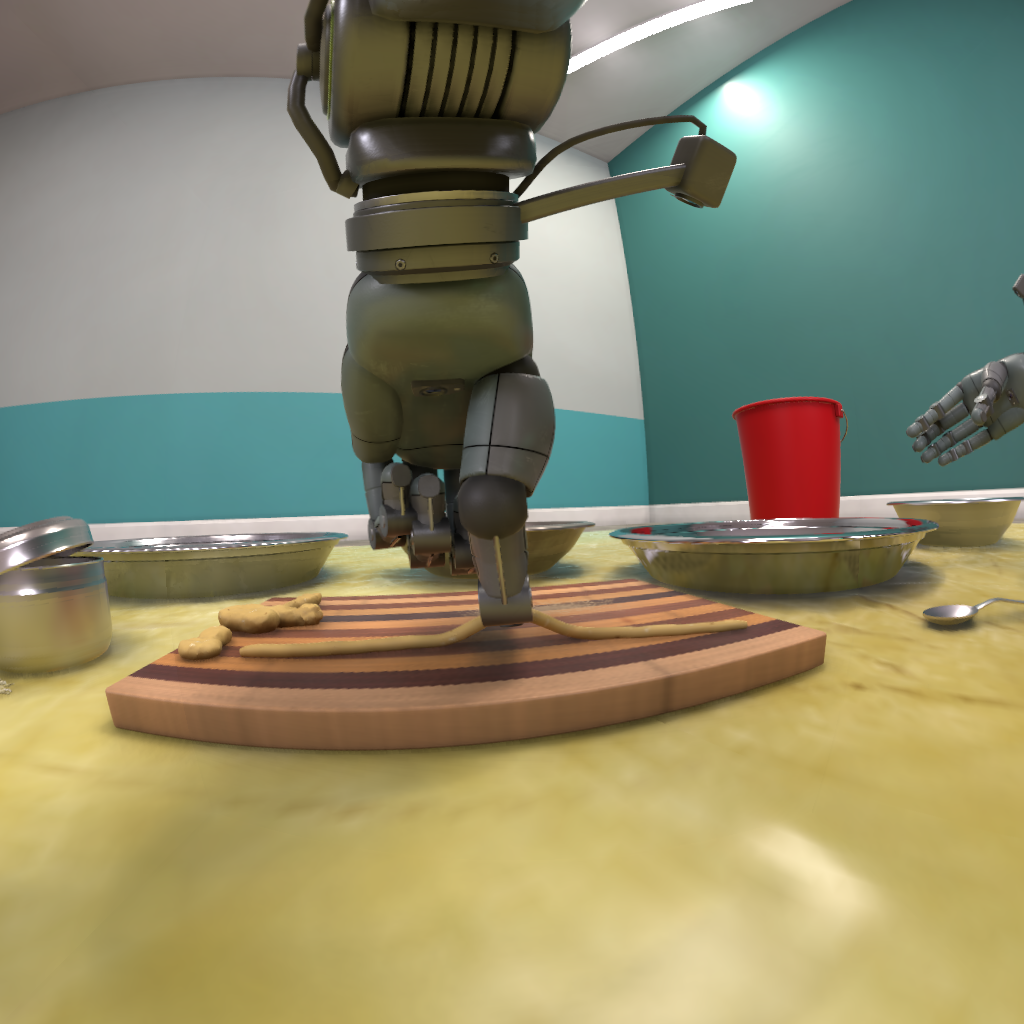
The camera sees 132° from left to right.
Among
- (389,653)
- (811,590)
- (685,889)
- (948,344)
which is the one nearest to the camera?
(685,889)

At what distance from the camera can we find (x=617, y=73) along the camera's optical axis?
1.615 m

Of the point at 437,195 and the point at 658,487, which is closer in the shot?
the point at 437,195

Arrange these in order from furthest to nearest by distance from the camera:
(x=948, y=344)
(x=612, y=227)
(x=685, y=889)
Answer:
(x=612, y=227) → (x=948, y=344) → (x=685, y=889)

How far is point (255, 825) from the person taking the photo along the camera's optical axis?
83 mm

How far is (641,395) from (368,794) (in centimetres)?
261.1

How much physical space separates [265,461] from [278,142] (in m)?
1.676

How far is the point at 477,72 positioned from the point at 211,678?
234mm

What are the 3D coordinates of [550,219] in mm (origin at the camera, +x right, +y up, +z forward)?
(226, 1716, 2207)

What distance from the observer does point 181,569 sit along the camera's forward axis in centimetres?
37.0

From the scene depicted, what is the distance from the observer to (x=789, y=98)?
1206 millimetres

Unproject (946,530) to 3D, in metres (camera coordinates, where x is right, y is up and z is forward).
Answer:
(0.658, -0.028, 0.442)

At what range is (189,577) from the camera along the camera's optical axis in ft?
1.244

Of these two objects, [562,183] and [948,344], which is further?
[562,183]

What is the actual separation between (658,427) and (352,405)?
241.1 cm

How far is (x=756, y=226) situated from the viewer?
162.4 centimetres

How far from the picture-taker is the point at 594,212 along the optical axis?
2.377 m

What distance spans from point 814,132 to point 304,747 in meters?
2.612

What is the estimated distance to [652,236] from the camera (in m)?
2.242

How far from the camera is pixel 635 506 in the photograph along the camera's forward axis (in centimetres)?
240.4

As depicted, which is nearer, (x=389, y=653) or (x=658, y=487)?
(x=389, y=653)

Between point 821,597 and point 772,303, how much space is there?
6.351ft

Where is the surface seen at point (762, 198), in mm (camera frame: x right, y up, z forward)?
(1231, 1540, 1550)
